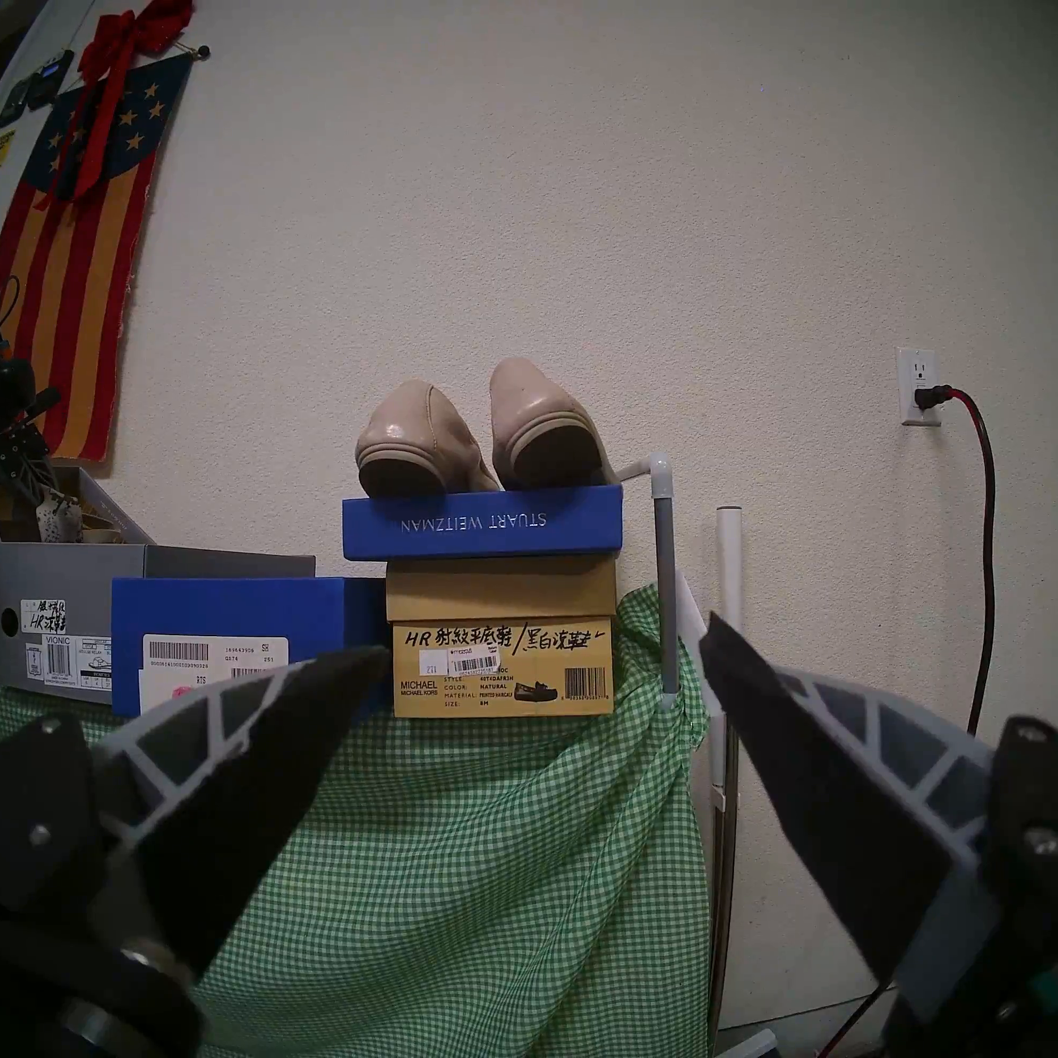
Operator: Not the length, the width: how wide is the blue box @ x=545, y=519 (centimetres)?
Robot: 3.7
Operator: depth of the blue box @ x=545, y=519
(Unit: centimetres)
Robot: 29.2
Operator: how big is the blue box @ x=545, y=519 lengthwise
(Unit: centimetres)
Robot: 16.6
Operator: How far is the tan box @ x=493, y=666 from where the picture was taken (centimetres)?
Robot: 32.4
